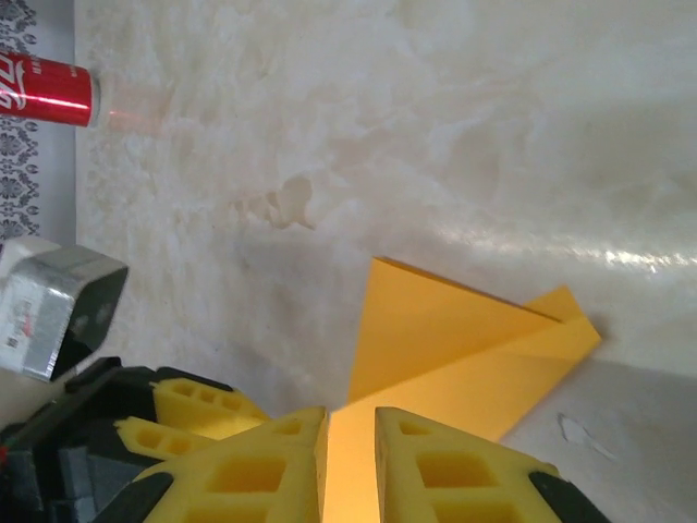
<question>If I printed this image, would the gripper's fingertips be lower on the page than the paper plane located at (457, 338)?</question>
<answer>yes</answer>
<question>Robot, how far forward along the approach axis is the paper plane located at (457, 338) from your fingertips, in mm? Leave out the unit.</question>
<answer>55</answer>
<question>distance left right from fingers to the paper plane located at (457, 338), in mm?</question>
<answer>38 to the right</answer>
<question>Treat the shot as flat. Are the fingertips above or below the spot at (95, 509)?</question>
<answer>above</answer>
